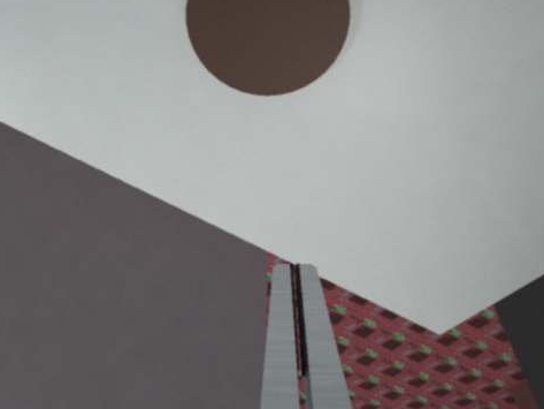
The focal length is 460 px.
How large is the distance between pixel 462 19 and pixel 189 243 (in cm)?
65.6

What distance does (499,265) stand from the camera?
1.415 feet

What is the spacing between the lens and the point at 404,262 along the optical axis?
0.428m

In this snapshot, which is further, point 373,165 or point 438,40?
point 373,165

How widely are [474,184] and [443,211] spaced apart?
0.033m

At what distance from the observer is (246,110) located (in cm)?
32.1

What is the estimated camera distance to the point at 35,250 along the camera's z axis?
2.150 feet

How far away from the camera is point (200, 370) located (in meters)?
0.703

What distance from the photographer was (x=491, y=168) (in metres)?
0.356

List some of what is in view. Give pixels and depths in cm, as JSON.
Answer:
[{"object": "coaster", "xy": [267, 13], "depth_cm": 27.1}]

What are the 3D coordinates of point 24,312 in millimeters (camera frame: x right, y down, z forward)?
(-320, 140, 595)

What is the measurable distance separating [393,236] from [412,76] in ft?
0.498

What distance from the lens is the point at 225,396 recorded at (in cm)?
70.2

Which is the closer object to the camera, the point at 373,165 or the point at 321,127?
the point at 321,127

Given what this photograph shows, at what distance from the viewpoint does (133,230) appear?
0.788 m

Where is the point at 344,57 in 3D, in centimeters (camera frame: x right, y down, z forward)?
(4.7, -9.5, 29.5)

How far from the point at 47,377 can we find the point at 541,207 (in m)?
0.564
